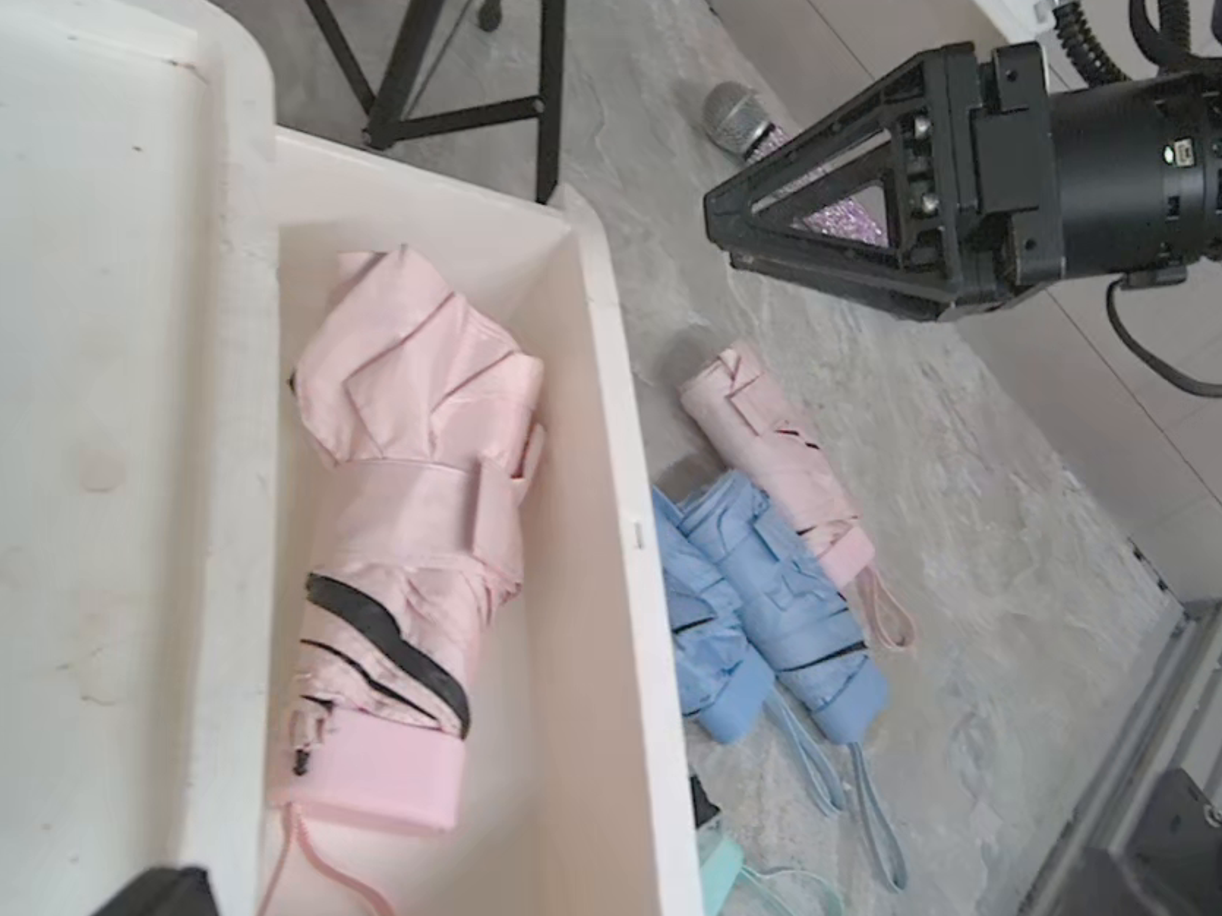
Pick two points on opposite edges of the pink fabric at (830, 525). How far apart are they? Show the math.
True size ≈ 21.6 cm
Edges: (709, 365), (914, 635)
Apparent size = √((914 - 709)² + (635 - 365)²) = 339 px
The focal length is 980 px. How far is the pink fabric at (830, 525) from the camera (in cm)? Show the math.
Depth = focal length × true size / apparent size = 980 × 21.6 / 339 = 62.4 cm
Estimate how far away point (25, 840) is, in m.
0.180
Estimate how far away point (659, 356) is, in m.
0.662
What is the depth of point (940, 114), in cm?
30.5
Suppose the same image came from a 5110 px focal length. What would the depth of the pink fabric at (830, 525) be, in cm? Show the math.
Depth = focal length × true size / apparent size = 5110 × 21.6 / 339 = 325.6 cm
